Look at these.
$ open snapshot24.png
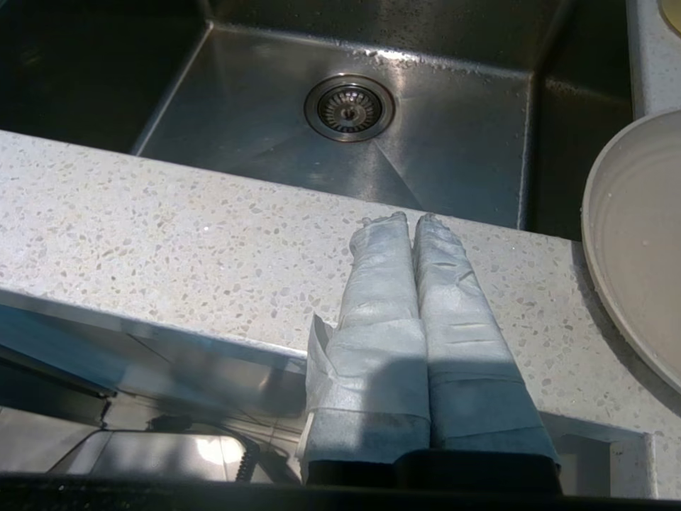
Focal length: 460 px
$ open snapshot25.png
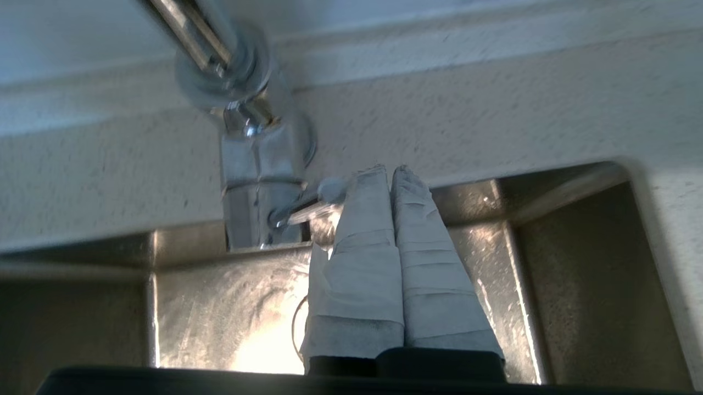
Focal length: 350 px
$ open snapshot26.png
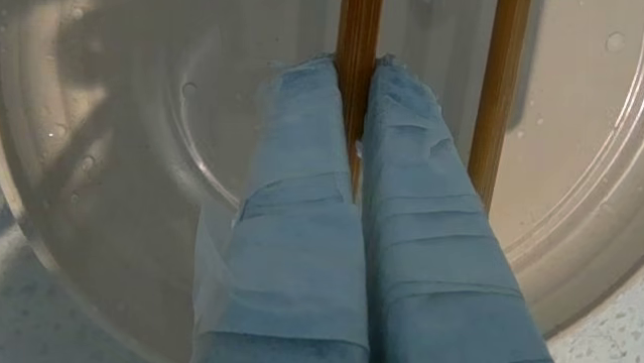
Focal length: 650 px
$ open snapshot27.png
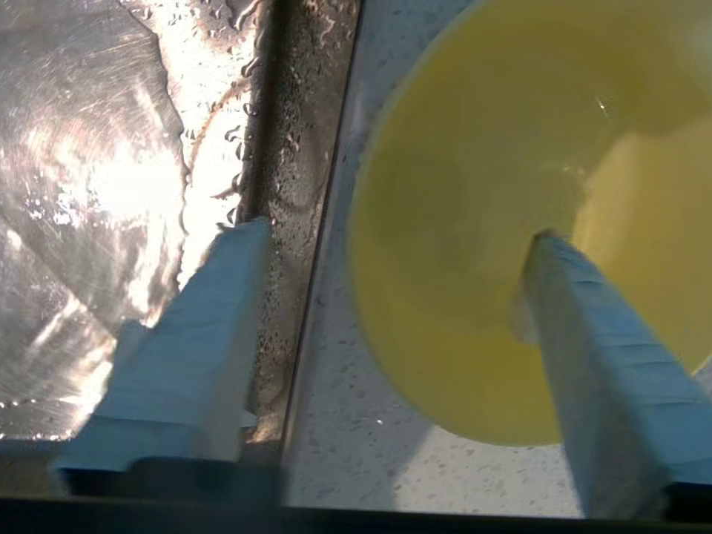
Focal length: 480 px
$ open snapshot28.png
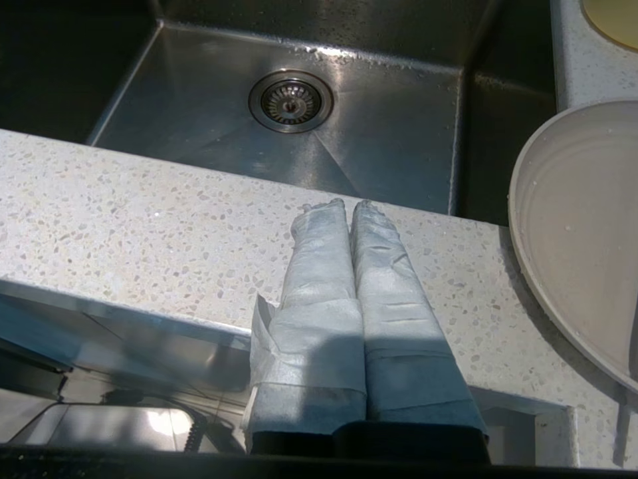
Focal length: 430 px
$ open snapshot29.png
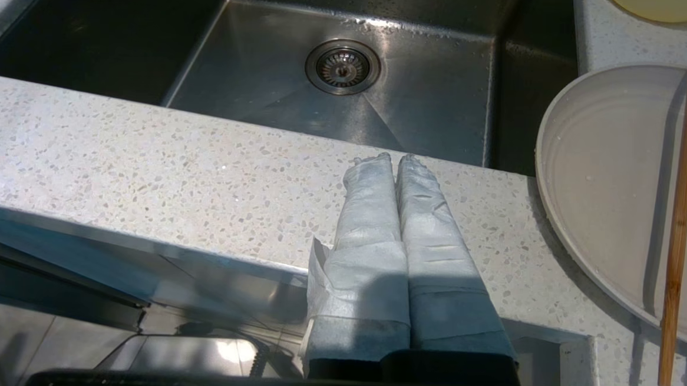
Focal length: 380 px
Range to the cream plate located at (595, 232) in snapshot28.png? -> 259 mm.
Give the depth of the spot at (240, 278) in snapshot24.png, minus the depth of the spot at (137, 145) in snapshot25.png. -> -41 mm.
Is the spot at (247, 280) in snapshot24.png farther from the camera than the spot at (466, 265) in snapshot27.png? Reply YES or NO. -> YES.
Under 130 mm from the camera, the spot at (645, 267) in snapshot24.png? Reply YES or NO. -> NO.
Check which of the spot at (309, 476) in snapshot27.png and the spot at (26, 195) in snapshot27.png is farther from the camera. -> The spot at (26, 195) in snapshot27.png.
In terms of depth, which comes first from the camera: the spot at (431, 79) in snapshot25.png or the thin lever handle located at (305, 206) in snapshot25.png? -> The thin lever handle located at (305, 206) in snapshot25.png.
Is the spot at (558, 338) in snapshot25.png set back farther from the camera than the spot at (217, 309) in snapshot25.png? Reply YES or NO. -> NO.
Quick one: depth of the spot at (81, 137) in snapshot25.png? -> 281 mm.
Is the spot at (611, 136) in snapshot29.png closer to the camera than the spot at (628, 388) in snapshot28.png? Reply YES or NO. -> NO.
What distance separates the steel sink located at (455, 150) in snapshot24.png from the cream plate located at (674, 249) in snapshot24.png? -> 331 mm.
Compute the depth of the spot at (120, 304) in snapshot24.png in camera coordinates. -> 233 mm.
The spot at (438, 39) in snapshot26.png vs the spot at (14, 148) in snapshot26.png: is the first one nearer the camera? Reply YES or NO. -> NO.
